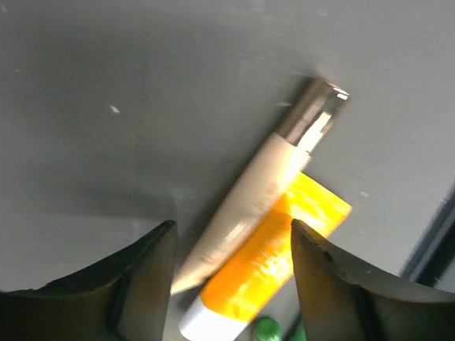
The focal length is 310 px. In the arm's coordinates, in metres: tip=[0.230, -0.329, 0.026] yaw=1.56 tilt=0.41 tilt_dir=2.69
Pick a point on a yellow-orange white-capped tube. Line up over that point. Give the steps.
Yellow-orange white-capped tube: pixel (236, 293)
Spot straight below the gripper: (233, 228)
Offset right in the image ≈ 0.000 m
Offset up in the image ≈ -0.041 m
Image right, in the arm's axes = (cos(yaw), sin(yaw)) = (cos(1.56), sin(1.56)) = (0.011, 1.000)
Image up, in the arm's axes = (-sin(yaw), cos(yaw)) = (-1.000, 0.011)
Move = offset right · image right + offset up · image up = 0.000 · (0.011, 1.000) + (-0.041) · (-1.000, 0.011) = (0.041, 0.000) m
Target = tip + move = (0.230, -0.329) + (0.041, 0.000) = (0.271, -0.329) m
Length of the move = √(0.041² + 0.000²) = 0.041 m
Lined up before moving (within 0.02 m)? 0.041 ≥ 0.02, so no
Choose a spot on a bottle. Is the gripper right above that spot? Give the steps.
Bottle: pixel (283, 156)
Spot straight below the gripper: (233, 228)
Offset right in the image ≈ 0.022 m
Offset up in the image ≈ 0.037 m
Image right, in the arm's axes = (cos(yaw), sin(yaw)) = (cos(1.56), sin(1.56)) = (0.011, 1.000)
Image up, in the arm's axes = (-sin(yaw), cos(yaw)) = (-1.000, 0.011)
Move = offset right · image right + offset up · image up = 0.022 · (0.011, 1.000) + 0.037 · (-1.000, 0.011) = (-0.037, 0.022) m
Target = tip + move = (0.230, -0.329) + (-0.037, 0.022) = (0.193, -0.307) m
Length of the move = √((-0.037)² + 0.022²) = 0.043 m
Lined up (within 0.02 m)? 0.043 ≥ 0.02, so no
